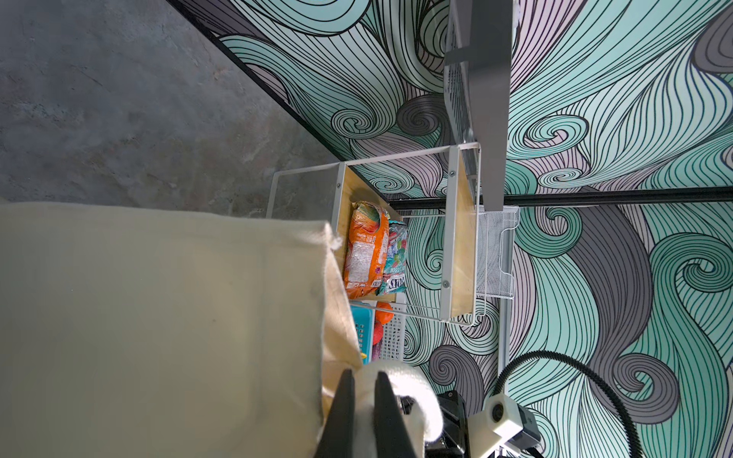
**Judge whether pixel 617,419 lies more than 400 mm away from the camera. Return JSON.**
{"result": true}

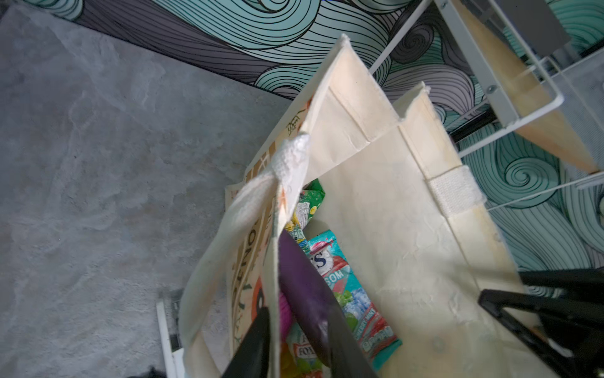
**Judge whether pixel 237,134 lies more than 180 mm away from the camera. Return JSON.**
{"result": true}

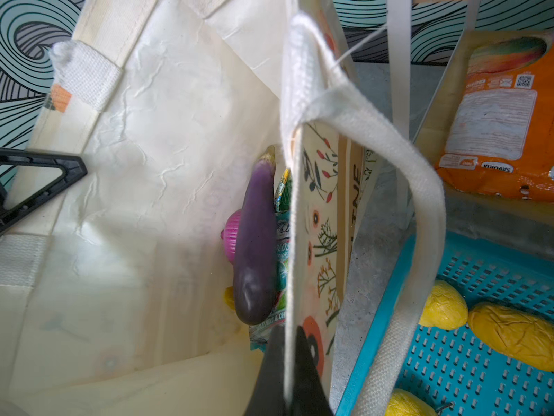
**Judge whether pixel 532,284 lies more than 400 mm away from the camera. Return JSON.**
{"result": false}

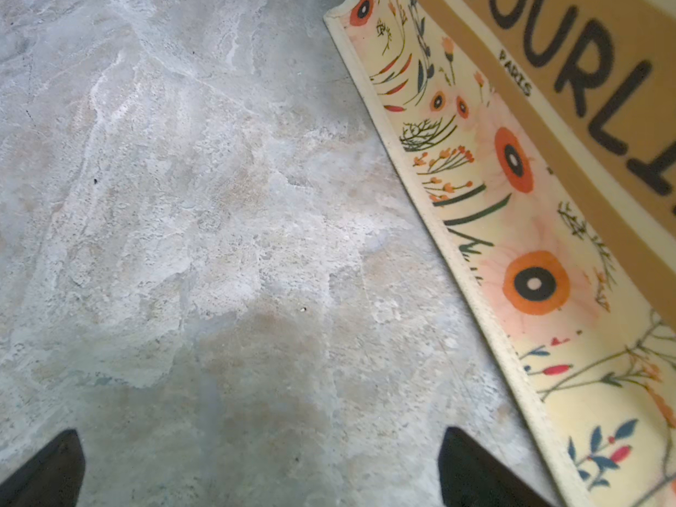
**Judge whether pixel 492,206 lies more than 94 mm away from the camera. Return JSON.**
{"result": true}

